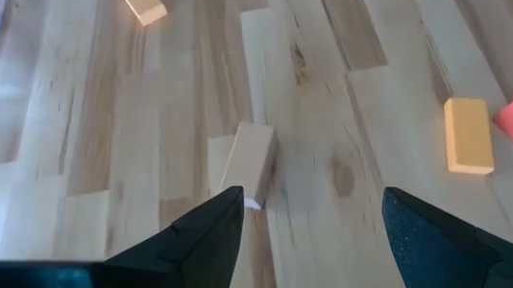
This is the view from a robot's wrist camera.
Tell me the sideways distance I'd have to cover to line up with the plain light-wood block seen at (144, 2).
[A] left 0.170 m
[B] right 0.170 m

[A]

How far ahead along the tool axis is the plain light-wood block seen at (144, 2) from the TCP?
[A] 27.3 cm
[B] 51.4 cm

[A]

